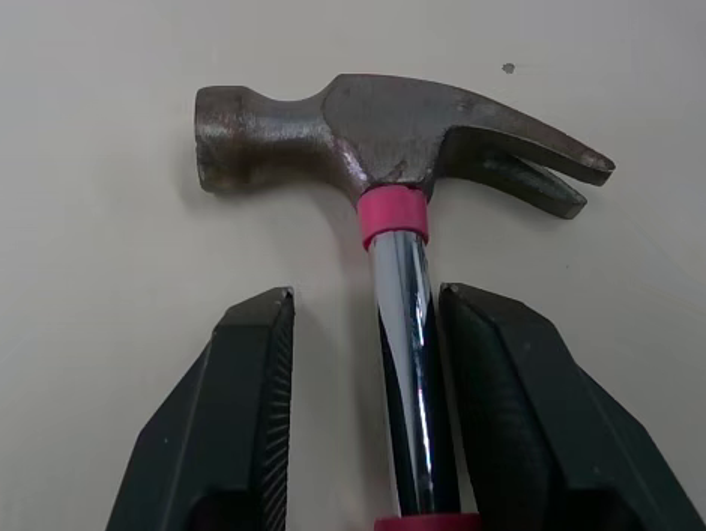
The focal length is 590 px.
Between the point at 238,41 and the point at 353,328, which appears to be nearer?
the point at 353,328

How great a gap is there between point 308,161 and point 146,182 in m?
0.03

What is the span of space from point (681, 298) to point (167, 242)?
3.92 inches

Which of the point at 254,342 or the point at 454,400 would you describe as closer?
the point at 254,342

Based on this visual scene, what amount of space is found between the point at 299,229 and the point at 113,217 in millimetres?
37

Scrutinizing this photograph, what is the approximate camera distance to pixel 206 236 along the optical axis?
0.374ft

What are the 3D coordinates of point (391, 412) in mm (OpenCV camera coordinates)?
(6, 22, 89)

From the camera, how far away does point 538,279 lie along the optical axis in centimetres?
11.7

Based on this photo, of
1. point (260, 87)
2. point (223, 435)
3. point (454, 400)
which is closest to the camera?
point (223, 435)

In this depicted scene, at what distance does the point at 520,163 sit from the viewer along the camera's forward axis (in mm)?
119

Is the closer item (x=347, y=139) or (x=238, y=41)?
(x=347, y=139)

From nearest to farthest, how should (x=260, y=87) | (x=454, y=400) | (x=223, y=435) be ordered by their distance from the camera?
(x=223, y=435), (x=454, y=400), (x=260, y=87)

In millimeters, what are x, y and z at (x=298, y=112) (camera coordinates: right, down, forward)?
(-11, -29, 111)

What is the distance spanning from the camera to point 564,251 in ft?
0.39

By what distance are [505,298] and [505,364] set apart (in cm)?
1.9

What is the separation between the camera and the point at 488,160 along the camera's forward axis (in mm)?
119

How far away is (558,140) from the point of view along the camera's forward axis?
0.11m

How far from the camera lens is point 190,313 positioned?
0.11 meters

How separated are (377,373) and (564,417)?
0.149 feet

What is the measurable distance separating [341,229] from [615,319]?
5.5cm

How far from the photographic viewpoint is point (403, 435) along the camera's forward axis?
0.09m

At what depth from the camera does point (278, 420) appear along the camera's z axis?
74mm

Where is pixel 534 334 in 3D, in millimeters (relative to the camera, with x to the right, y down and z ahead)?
(23, 9, 74)
